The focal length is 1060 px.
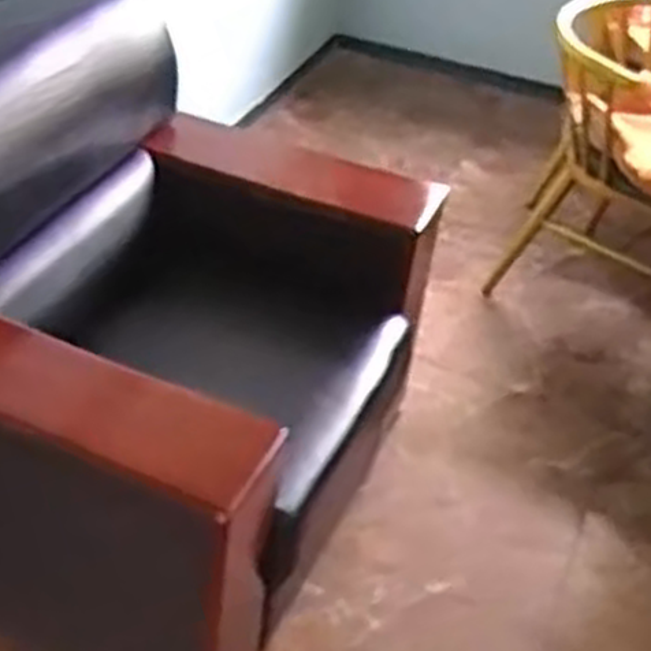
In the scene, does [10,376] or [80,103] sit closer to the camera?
[10,376]

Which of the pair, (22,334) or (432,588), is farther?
(432,588)

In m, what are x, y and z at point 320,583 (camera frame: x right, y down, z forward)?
(-0.013, 0.430, 1.849)

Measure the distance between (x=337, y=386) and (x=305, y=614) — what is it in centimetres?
37.4

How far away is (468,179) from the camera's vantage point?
2829 millimetres

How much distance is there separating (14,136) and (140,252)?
0.429 meters

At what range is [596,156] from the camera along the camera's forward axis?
7.266 feet

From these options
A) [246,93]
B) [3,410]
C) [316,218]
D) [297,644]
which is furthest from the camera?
[246,93]

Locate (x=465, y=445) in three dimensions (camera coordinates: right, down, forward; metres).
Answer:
(0.269, 0.230, 2.162)

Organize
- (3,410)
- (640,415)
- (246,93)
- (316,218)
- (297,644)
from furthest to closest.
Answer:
(246,93) > (640,415) > (316,218) > (297,644) > (3,410)

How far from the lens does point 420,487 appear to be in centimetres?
206.1

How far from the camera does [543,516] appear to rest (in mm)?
2060

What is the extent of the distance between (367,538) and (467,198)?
1171mm

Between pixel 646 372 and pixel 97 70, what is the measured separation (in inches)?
51.51

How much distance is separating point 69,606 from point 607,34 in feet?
5.518

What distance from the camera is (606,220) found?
261.1cm

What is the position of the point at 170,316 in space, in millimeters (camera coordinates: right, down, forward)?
(-291, -17, 1975)

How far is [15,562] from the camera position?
161.6 cm

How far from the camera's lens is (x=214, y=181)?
1937 millimetres

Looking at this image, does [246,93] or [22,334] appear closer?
[22,334]

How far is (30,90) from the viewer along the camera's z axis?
164.1cm

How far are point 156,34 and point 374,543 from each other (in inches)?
39.46

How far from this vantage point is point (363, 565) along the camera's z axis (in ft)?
6.215
